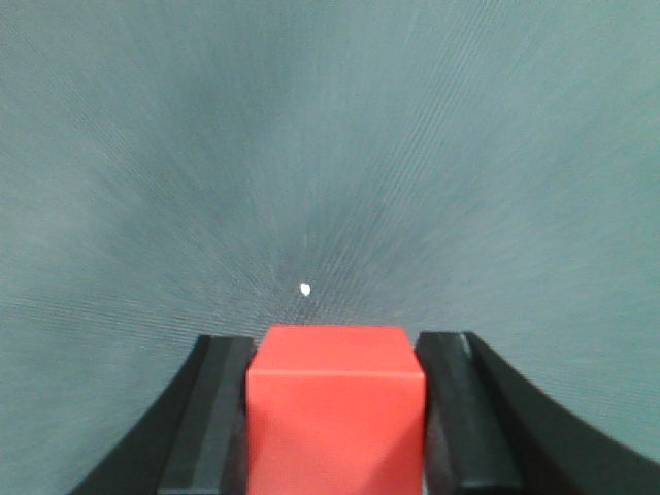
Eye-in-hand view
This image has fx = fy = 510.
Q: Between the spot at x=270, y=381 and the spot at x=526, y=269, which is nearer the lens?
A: The spot at x=270, y=381.
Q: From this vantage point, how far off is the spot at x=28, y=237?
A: 19.8 centimetres.
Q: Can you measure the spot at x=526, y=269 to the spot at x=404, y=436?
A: 13.6 centimetres.
